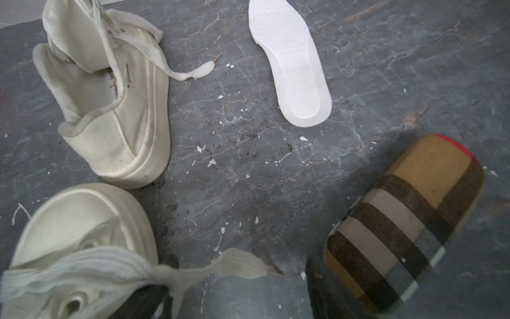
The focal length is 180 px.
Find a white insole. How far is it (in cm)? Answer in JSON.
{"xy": [297, 69], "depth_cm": 23.1}
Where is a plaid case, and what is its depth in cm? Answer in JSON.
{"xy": [408, 221], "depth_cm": 13.9}
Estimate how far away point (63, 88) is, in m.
0.165
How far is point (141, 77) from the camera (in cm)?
19.4
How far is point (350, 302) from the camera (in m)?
0.063
